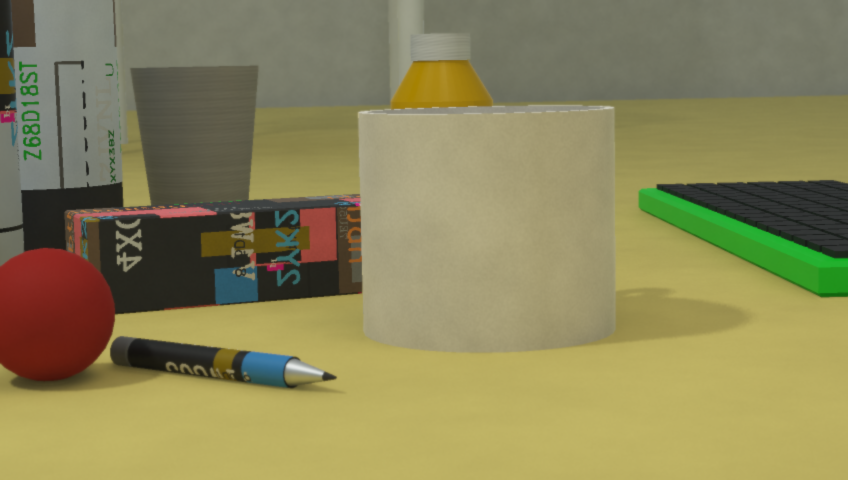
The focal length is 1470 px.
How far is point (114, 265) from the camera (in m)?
0.559
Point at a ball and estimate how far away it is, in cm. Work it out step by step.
Pixel: (53, 314)
Endpoints: (57, 249), (57, 379)
Size in pixels = 379 - 249 = 130 px
True size: about 3.8 cm
Distance = focal length * true size / size in pixels = 1470 * 3.8 / 130 = 43.0 cm
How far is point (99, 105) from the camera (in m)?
0.682
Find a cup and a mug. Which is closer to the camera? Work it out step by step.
Cup: at (196, 131), depth: about 76.2 cm
Mug: at (488, 227), depth: about 46.7 cm
Comparison: 46.7 < 76.2
Closer: mug
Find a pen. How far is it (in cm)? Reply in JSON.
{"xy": [215, 362], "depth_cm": 43.4}
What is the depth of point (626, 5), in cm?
378.4
